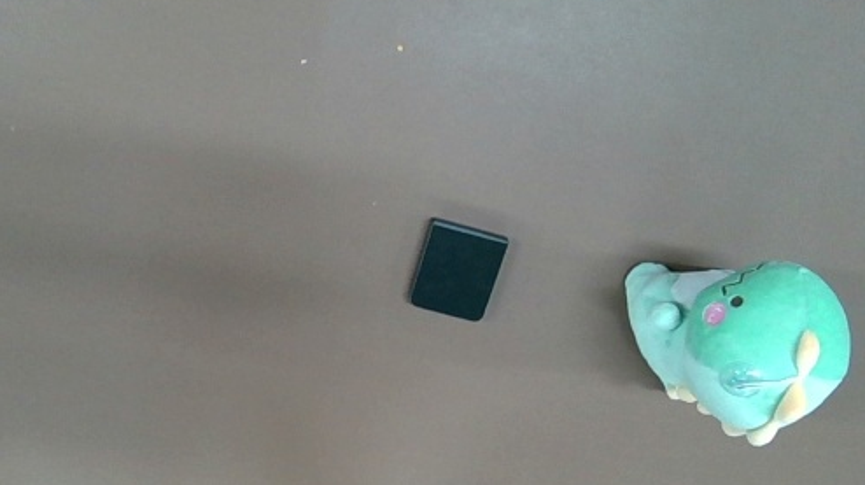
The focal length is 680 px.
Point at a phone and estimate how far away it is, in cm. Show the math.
Position in the image: (459, 268)
Edge pixels: (445, 313), (469, 227)
Apparent span = sqrt((469 - 445)**2 + (313 - 227)**2) = 89 px
Actual span ~ 8.4 cm
Distance from the camera = focal length * actual span / apparent span = 680 * 8.4 / 89 = 64.2 cm
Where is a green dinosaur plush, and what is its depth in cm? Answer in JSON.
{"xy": [741, 344], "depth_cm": 46.7}
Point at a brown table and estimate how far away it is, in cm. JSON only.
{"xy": [123, 153], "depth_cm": 62.1}
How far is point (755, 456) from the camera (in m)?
0.677
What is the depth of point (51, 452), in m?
0.738
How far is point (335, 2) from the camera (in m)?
0.566
